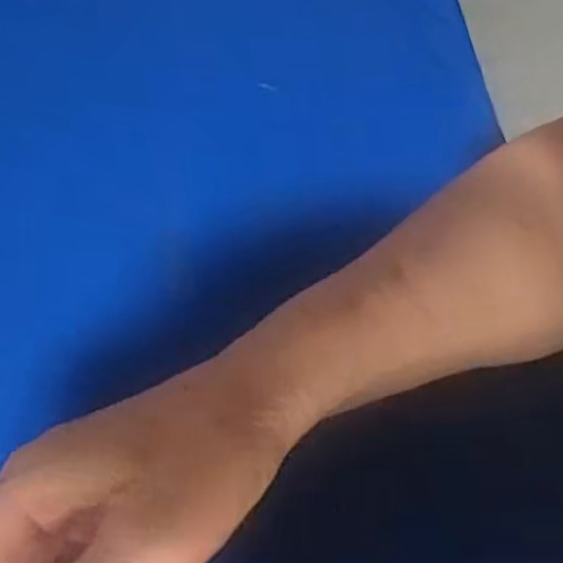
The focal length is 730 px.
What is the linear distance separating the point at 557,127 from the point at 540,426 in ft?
0.520

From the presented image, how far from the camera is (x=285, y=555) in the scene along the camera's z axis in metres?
0.323

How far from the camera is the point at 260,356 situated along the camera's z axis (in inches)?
10.23

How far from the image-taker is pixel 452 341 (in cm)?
30.8

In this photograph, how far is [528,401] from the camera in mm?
401

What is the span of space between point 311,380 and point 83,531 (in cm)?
8.6

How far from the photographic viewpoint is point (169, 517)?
0.216 m

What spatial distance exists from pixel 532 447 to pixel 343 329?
16.6 cm

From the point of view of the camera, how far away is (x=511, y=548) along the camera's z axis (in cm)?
33.2

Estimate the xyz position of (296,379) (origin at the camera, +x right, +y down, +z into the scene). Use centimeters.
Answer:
(0.6, 3.4, 25.7)

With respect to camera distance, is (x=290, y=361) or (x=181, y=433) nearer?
(x=181, y=433)

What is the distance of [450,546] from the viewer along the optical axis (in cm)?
33.3

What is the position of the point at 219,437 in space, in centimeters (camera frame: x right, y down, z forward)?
(-1.9, 4.8, 23.3)

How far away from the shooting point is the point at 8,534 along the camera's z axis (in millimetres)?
234

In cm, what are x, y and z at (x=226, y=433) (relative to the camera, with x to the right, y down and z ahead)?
(-1.7, 4.7, 23.5)

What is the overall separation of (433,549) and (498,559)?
29 mm

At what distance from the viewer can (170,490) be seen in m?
0.220

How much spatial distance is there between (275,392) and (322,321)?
3.6cm

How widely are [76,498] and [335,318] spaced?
107 mm
